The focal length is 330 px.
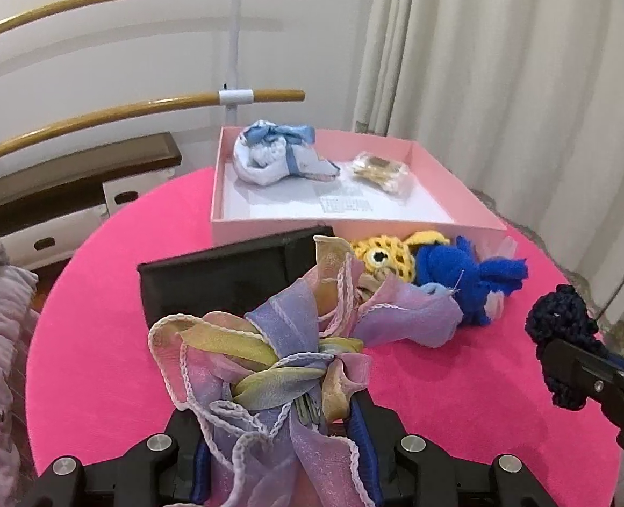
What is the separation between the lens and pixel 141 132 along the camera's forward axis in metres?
1.412

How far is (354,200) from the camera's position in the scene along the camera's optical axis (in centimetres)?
45.7

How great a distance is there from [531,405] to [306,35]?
182.5 centimetres

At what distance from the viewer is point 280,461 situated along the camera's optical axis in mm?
84

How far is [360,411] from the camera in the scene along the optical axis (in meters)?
0.091

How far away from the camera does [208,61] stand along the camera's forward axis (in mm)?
1379

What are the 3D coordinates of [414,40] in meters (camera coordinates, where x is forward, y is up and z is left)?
(1.277, 0.966, -0.472)

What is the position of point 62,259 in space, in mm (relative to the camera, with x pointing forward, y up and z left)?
(1194, 6, 1070)

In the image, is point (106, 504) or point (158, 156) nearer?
point (106, 504)

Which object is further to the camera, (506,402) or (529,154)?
(529,154)

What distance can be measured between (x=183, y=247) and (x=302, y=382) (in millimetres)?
275

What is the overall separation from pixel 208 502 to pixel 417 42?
5.485 ft

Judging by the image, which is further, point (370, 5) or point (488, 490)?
point (370, 5)

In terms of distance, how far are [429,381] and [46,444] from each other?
29.8cm

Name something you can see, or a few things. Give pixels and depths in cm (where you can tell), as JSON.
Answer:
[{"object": "pink box", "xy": [465, 225]}, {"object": "pastel organza ribbon bow", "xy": [277, 365], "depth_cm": 10.1}, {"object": "black flat case", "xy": [229, 273]}, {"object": "small packet", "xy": [382, 169], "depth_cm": 50.4}, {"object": "yellow crochet toy", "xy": [382, 255]}, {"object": "curtain", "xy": [524, 53], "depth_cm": 89.7}]

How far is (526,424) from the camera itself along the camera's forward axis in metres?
0.221

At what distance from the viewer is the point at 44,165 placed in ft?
3.757

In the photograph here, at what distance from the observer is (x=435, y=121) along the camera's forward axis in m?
1.345
